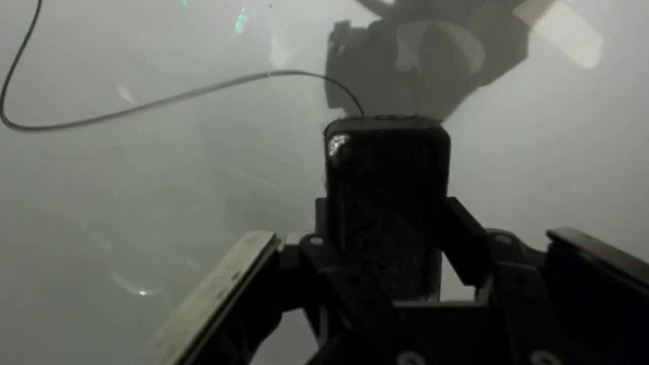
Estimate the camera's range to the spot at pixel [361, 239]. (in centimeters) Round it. 15
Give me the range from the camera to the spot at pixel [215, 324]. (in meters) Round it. 0.09
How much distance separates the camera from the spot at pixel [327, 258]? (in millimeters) 110
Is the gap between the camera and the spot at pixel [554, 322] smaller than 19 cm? yes
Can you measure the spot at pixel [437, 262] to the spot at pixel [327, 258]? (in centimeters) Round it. 6
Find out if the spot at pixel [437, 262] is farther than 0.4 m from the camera no
